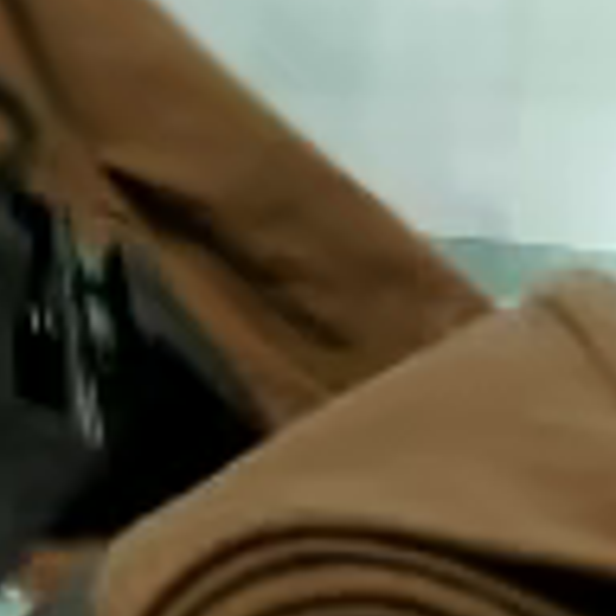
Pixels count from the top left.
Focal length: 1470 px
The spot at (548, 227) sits 436 millimeters from the camera.
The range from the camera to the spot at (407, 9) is 456 millimeters.
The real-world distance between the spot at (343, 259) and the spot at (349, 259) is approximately 2 millimeters.
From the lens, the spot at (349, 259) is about 448 millimeters away.
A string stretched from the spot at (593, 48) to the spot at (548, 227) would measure 53 millimeters.
